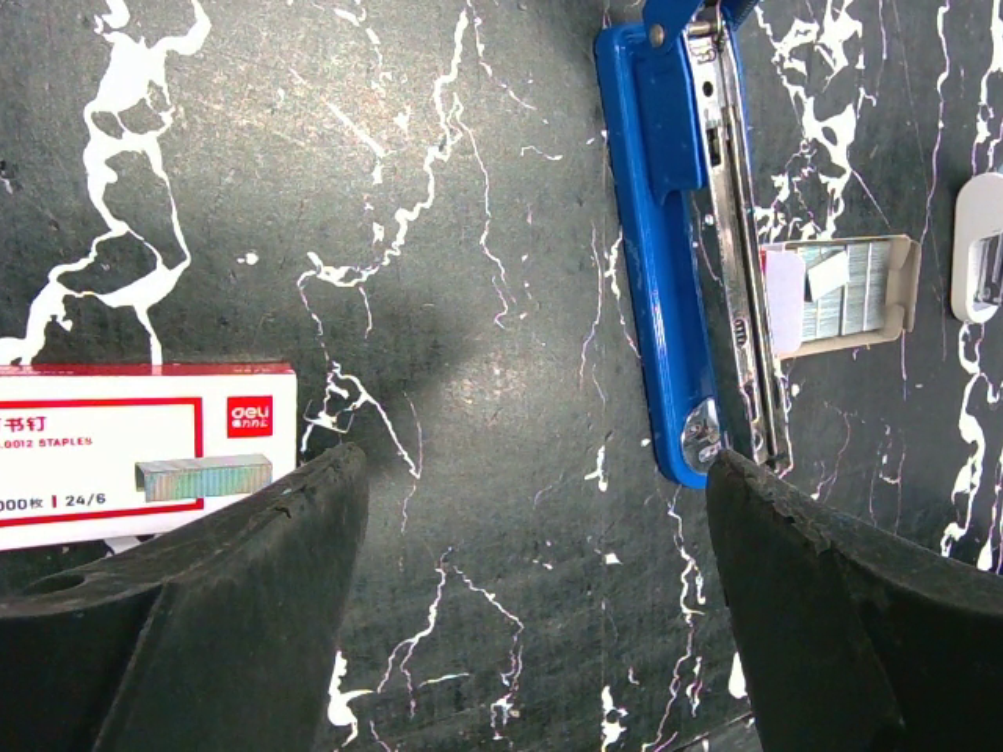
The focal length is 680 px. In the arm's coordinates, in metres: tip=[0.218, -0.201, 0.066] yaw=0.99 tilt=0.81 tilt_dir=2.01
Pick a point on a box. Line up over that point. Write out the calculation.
Box: pixel (80, 453)
Going straight down, the gripper lands at: (446, 408)
Offset right in the picture: about -0.088 m
Offset up in the picture: about 0.005 m, after correcting for the viewing angle (in raw pixels, the point is below the landing spot)
Picture right, in the arm's axes = (cos(yaw), sin(yaw)) = (cos(0.99), sin(0.99)) = (0.549, 0.836)
Picture up, in the arm's axes = (-sin(yaw), cos(yaw)) = (-0.836, 0.549)
Move = offset right * picture right + offset up * picture up = -0.088 * (0.549, 0.836) + 0.005 * (-0.836, 0.549) = (-0.052, -0.071) m
Goal = tip + move = (0.218, -0.201) + (-0.052, -0.071) = (0.166, -0.272) m
Distance to move = sqrt((-0.052)^2 + (-0.071)^2) = 0.088 m
Already lined up (within 0.02 m)? 0.088 >= 0.02, so no
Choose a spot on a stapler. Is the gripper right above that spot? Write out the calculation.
Stapler: pixel (666, 55)
Going straight down, the gripper lands at: (446, 408)
Offset right in the picture: about 0.054 m
Offset up in the picture: about 0.096 m
Picture right, in the arm's axes = (cos(yaw), sin(yaw)) = (cos(0.99), sin(0.99)) = (0.549, 0.836)
Picture up, in the arm's axes = (-sin(yaw), cos(yaw)) = (-0.836, 0.549)
Move = offset right * picture right + offset up * picture up = 0.054 * (0.549, 0.836) + 0.096 * (-0.836, 0.549) = (-0.051, 0.098) m
Goal = tip + move = (0.218, -0.201) + (-0.051, 0.098) = (0.167, -0.103) m
Distance to move = sqrt((-0.051)^2 + 0.098^2) = 0.110 m
Lined up (within 0.02 m)? 0.110 >= 0.02, so no
